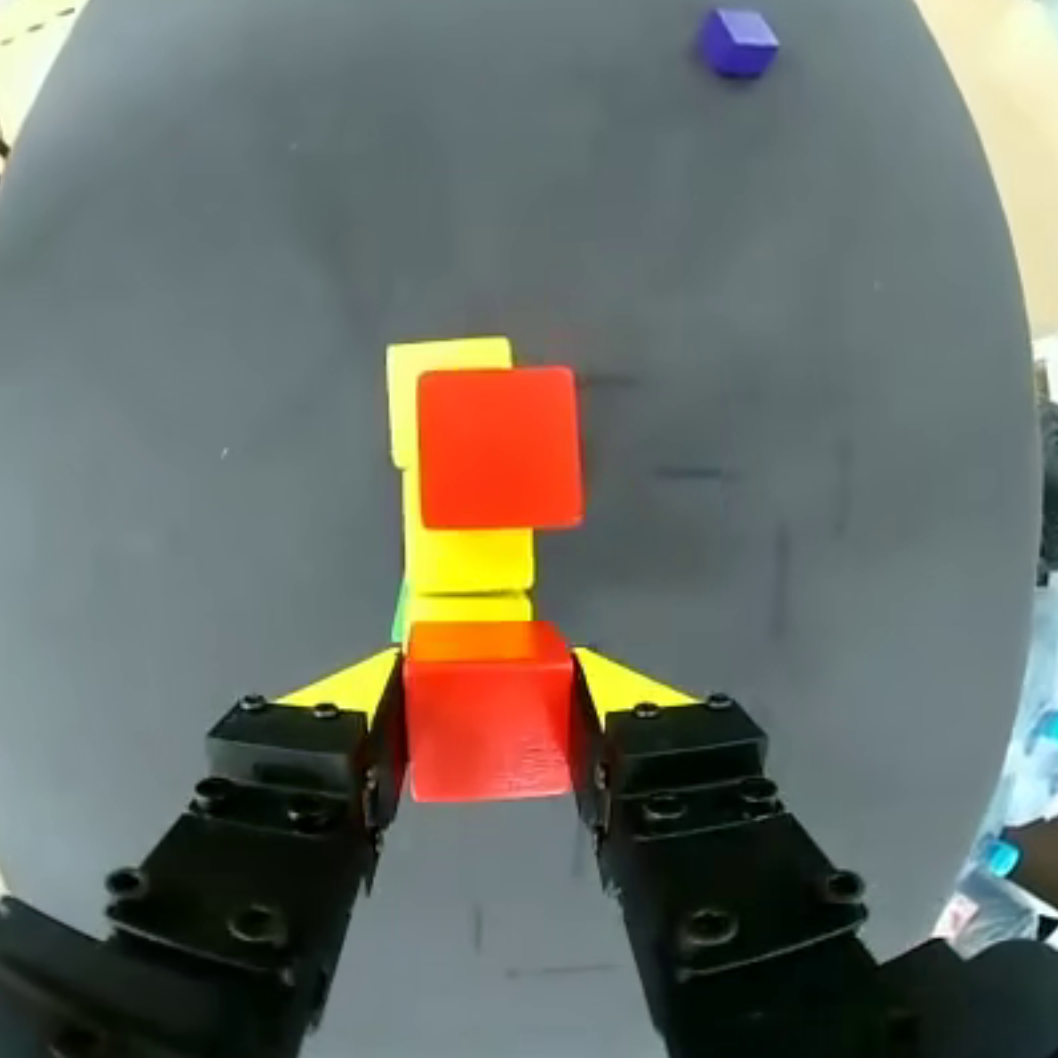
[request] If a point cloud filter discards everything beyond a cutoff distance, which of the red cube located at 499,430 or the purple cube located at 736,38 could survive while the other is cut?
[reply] The red cube
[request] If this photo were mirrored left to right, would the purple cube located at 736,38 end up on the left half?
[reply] Yes
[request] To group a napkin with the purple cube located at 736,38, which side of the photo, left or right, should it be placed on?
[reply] Right
